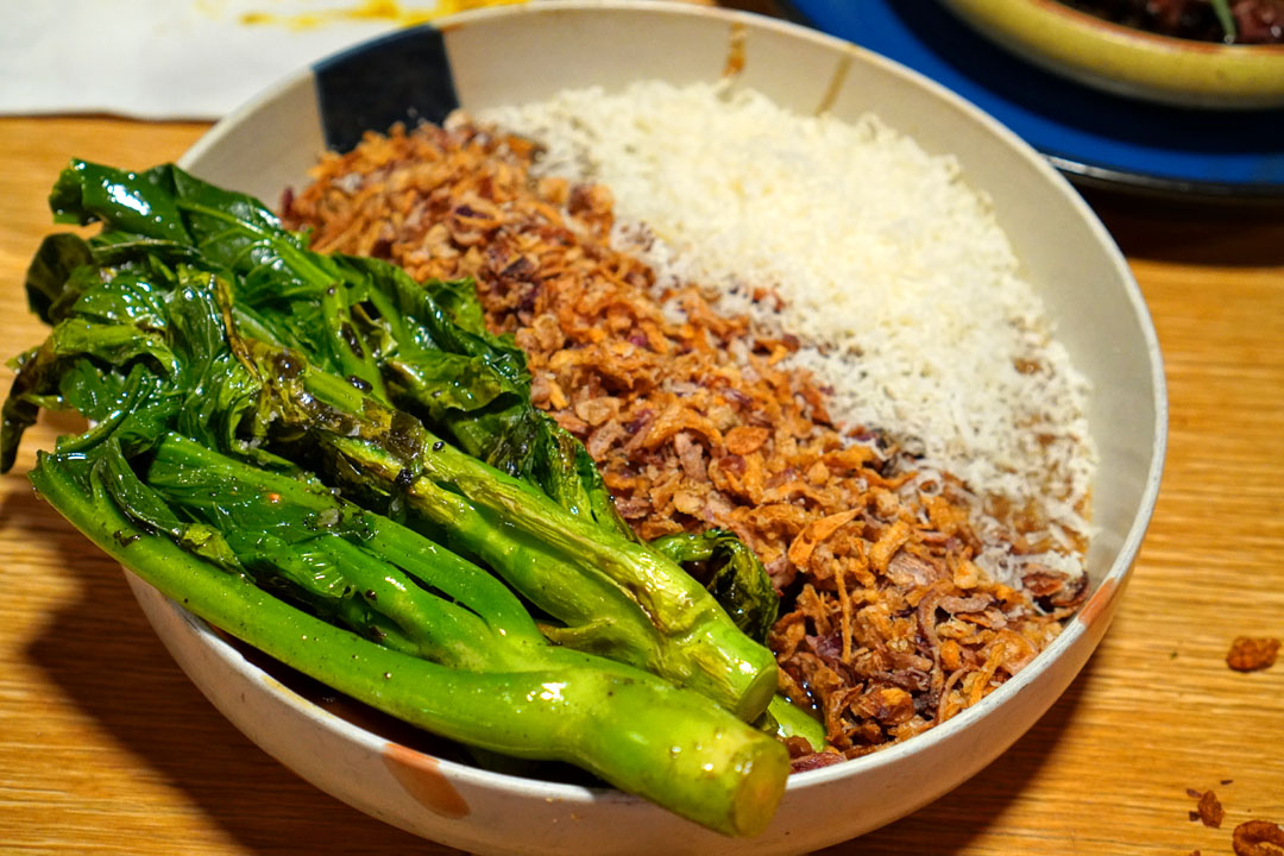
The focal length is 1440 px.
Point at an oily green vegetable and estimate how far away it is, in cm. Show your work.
Location: (463, 698)
Edges: (31, 478), (775, 801)
Apparent size = sqrt((775 - 31)**2 + (801 - 478)**2) = 811 px
True size ~ 14.5 cm
Depth = focal length * true size / apparent size = 1440 * 14.5 / 811 = 25.7 cm
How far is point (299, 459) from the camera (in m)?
0.298
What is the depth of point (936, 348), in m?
0.357
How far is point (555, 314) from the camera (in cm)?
34.1
